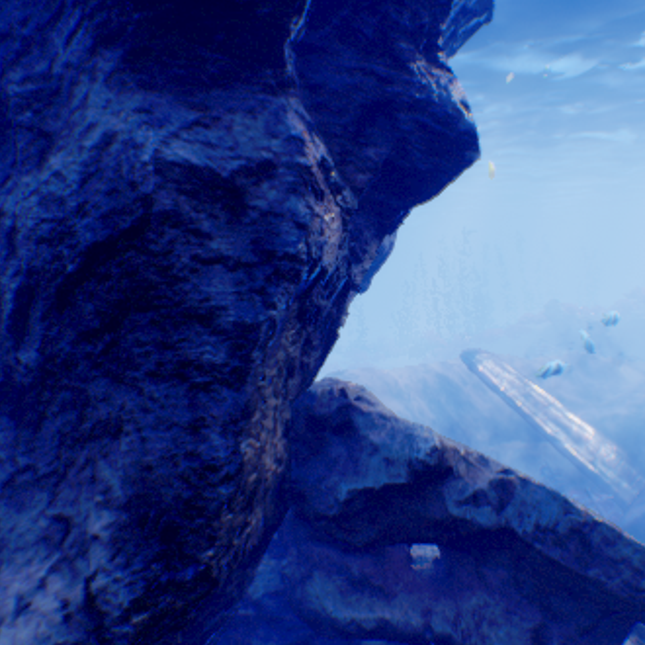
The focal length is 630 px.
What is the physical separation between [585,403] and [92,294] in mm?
19133

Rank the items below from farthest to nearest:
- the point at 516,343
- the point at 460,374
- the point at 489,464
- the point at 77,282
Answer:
1. the point at 516,343
2. the point at 460,374
3. the point at 489,464
4. the point at 77,282

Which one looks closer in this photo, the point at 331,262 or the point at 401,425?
the point at 331,262

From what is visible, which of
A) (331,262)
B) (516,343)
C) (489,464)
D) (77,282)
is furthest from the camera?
(516,343)

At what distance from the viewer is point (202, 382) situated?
11.9ft

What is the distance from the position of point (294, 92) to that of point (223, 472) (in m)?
2.65

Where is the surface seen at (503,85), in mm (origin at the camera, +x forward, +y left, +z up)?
(21779, -6599, 8609)

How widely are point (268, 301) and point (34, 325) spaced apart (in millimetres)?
1362

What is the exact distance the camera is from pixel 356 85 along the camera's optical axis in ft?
16.5

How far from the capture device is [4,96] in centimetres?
430

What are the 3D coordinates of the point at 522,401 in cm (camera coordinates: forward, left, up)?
(1667, -557, -218)

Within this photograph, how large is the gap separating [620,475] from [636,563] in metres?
12.7

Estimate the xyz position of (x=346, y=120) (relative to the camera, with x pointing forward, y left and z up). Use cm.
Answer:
(506, -22, 164)

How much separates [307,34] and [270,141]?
1.42 m

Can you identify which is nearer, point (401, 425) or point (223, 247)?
point (223, 247)

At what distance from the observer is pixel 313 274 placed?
415 cm

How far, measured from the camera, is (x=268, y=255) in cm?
389

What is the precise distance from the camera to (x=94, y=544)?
3525 mm

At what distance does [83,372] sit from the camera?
384cm

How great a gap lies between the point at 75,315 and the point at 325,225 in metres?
1.60

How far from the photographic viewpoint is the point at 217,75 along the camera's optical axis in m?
4.02

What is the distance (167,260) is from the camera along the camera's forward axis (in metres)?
3.64
